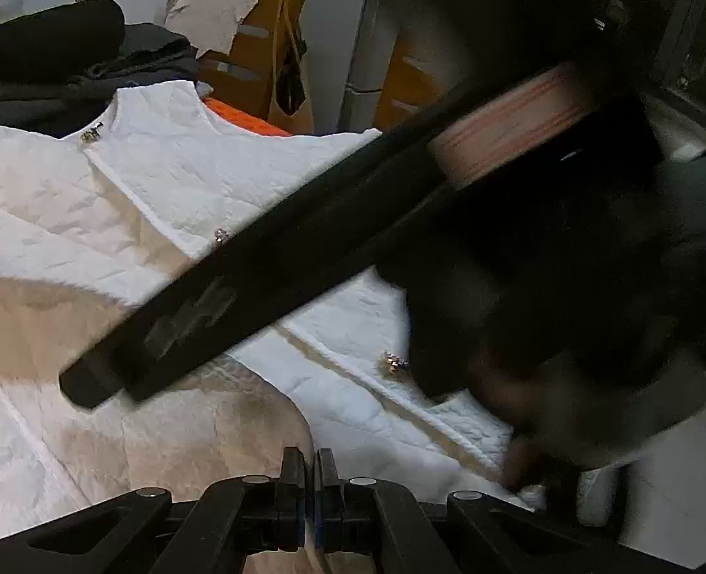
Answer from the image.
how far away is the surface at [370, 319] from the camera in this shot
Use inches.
It's roughly 12.5 inches from the lens.
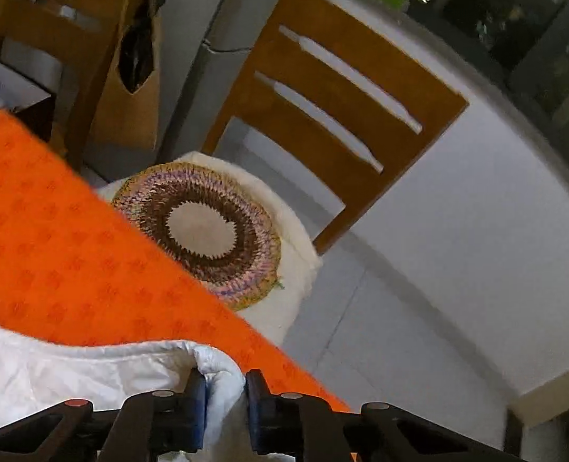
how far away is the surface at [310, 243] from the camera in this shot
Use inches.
It's roughly 34.0 inches from the lens.
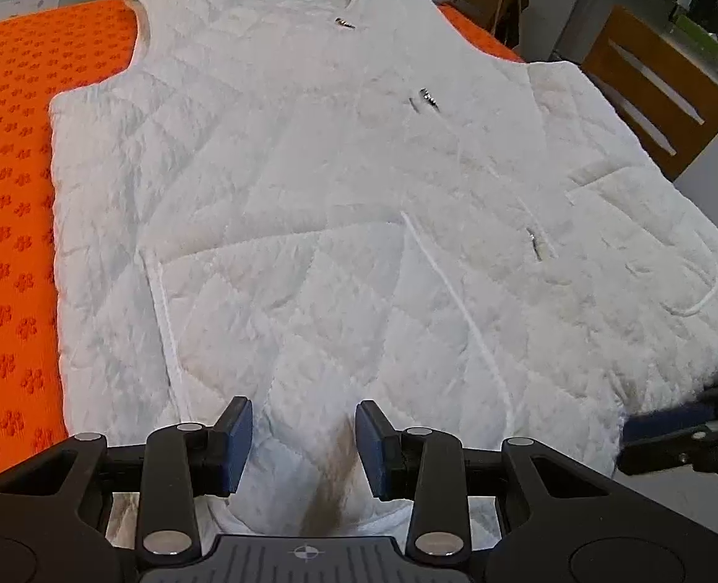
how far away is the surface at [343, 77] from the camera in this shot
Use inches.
It's roughly 13.4 inches from the lens.
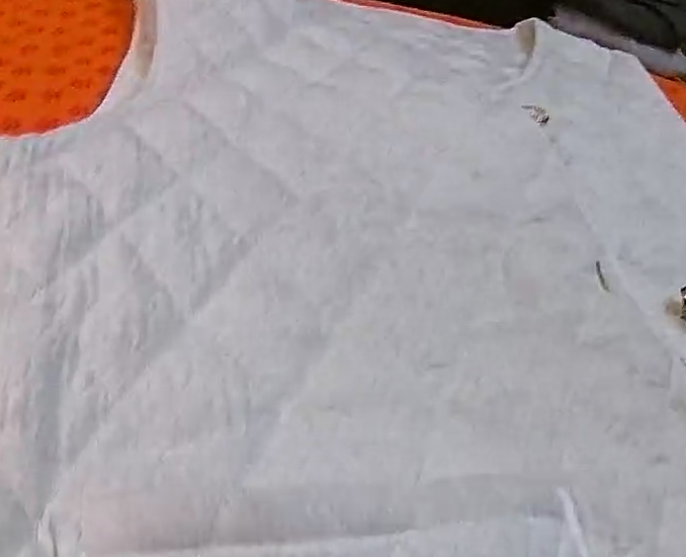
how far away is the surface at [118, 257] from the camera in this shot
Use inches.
It's roughly 8.8 inches from the lens.
